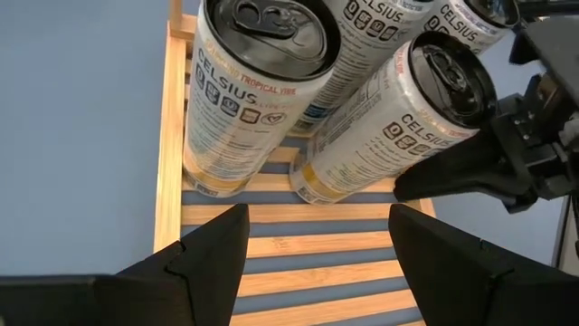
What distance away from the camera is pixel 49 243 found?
0.588 feet

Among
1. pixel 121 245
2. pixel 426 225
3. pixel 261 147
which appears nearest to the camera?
pixel 426 225

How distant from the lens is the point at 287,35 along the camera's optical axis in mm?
102

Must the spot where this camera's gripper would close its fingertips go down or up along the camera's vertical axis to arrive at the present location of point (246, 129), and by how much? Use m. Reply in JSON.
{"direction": "up", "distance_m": 0.034}

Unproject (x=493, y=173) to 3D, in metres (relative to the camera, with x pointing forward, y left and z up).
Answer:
(0.178, -0.124, -0.005)

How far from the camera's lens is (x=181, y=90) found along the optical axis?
0.239 m

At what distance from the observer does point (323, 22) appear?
0.111 metres

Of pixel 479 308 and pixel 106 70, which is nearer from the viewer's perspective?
pixel 479 308

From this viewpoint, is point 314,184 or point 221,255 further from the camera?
point 314,184

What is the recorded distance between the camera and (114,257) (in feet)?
0.621

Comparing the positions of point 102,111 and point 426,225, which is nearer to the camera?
point 426,225

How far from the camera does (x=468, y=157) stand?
0.625 feet

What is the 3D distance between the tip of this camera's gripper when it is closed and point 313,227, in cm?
13.7

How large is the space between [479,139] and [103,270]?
255 mm

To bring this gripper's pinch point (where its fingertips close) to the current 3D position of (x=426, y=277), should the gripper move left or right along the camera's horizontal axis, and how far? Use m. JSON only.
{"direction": "right", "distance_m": 0.028}

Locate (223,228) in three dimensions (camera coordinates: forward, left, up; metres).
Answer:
(0.082, 0.019, -0.018)

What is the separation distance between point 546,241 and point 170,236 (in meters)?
0.438

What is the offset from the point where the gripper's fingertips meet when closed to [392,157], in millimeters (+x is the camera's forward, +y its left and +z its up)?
(44, -42, 24)

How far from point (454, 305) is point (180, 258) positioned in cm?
6.6

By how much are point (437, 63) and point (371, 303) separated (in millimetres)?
192

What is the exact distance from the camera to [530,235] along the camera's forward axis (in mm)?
355

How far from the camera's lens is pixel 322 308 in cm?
22.0

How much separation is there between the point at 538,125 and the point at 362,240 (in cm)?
15.0

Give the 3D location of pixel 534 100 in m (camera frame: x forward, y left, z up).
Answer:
(0.158, -0.132, 0.036)

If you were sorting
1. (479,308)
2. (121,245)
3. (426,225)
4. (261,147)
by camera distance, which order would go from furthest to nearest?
1. (121,245)
2. (261,147)
3. (426,225)
4. (479,308)

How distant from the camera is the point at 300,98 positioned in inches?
4.17

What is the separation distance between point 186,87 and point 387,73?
182mm
